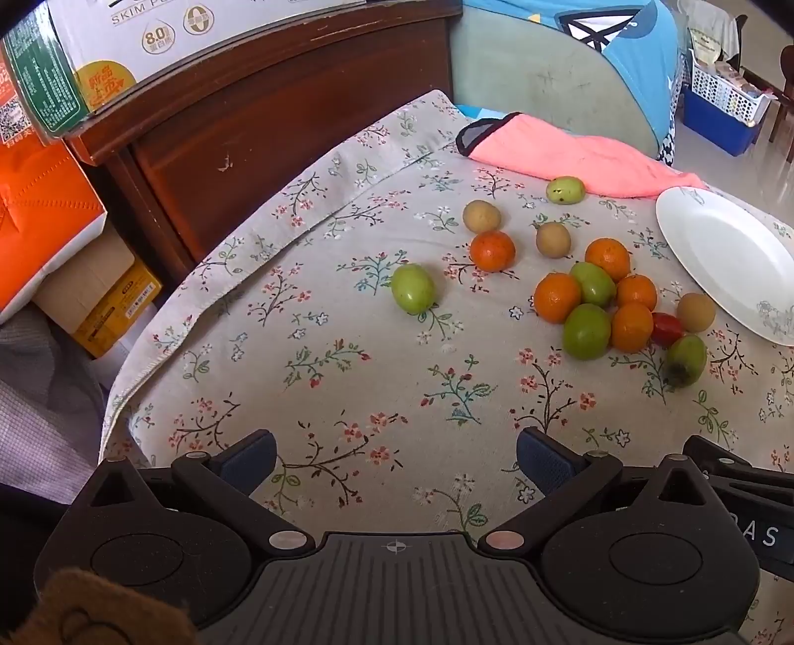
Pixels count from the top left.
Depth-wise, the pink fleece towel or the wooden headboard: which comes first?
the wooden headboard
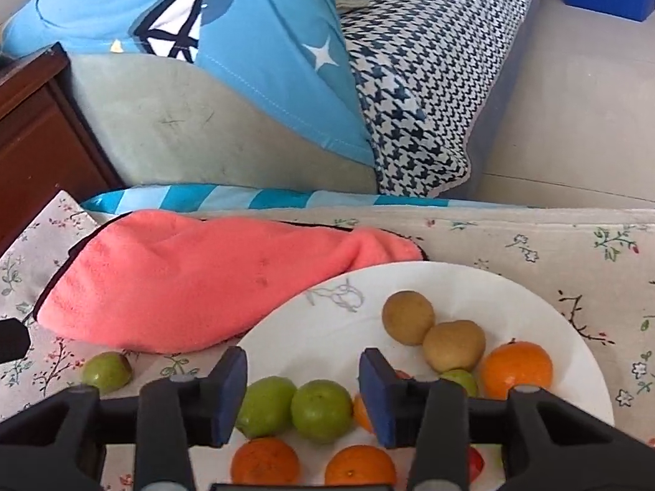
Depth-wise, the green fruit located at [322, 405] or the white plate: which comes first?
the green fruit
